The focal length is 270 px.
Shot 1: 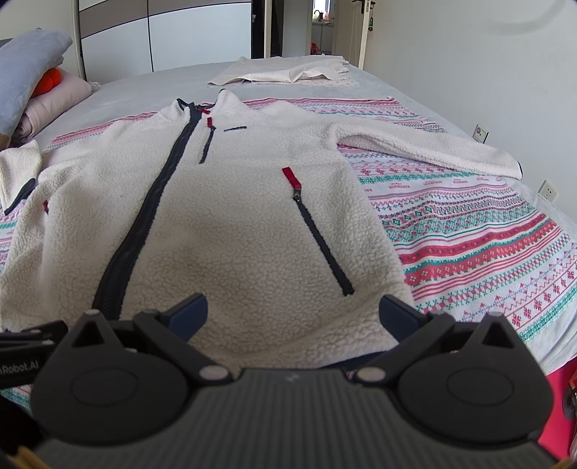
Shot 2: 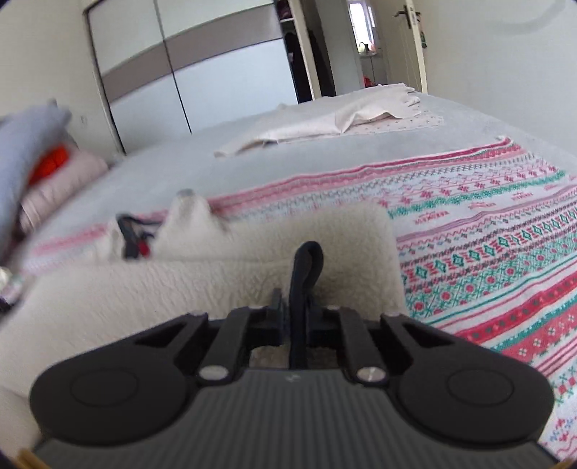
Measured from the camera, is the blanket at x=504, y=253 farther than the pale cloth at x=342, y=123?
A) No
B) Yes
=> A
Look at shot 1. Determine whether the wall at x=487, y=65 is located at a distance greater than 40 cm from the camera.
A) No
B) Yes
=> B
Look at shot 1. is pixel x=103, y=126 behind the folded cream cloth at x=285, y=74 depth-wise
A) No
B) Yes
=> A
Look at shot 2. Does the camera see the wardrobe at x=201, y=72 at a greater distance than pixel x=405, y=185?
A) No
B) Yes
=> B
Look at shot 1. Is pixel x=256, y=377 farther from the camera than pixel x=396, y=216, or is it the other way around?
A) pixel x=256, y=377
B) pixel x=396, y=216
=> B
